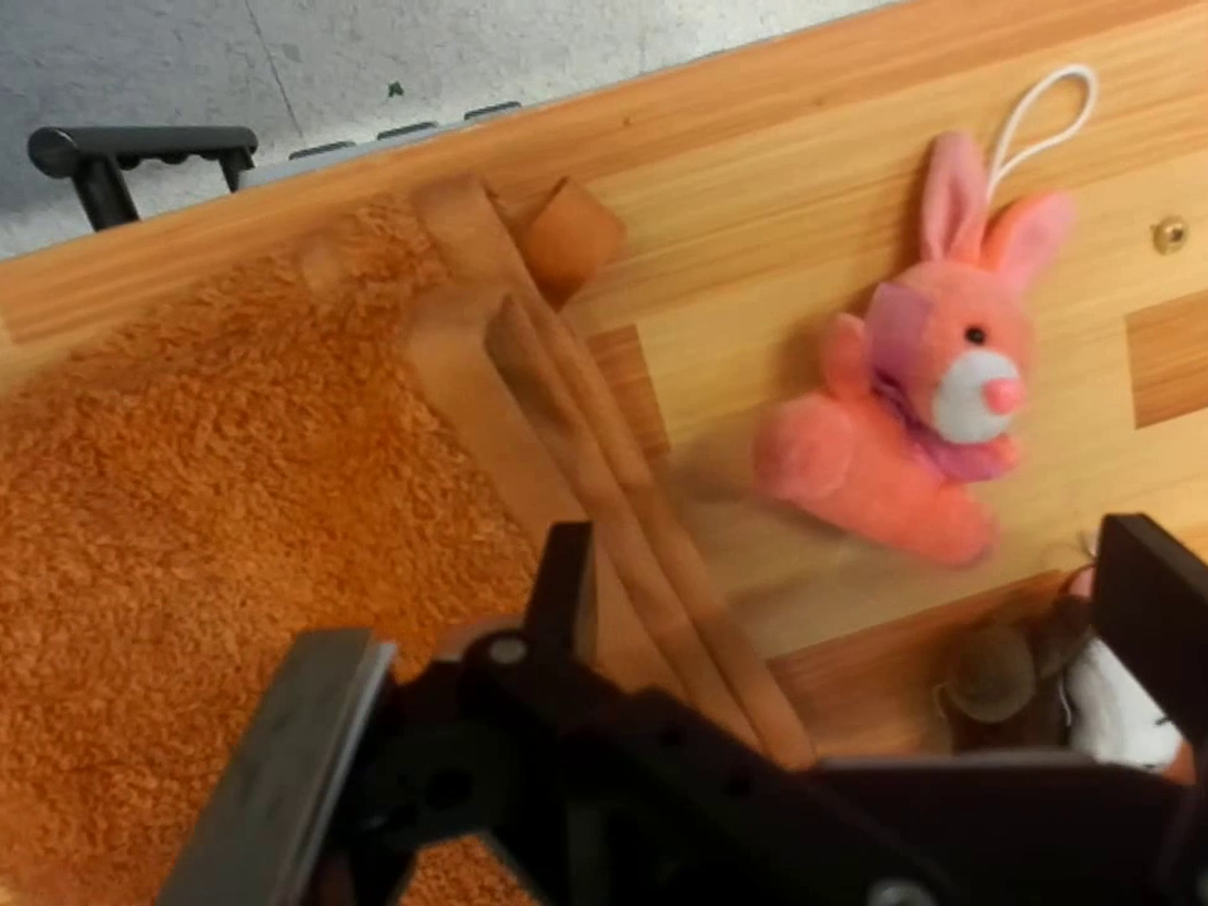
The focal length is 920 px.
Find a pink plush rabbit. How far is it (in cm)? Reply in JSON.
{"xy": [939, 339], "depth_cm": 18.8}
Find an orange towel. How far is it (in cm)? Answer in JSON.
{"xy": [209, 541], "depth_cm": 18.0}
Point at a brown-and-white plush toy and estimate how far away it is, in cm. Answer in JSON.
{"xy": [1001, 680], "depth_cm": 22.0}
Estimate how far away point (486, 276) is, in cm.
17.1
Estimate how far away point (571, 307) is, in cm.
19.4
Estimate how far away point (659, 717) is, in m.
0.093
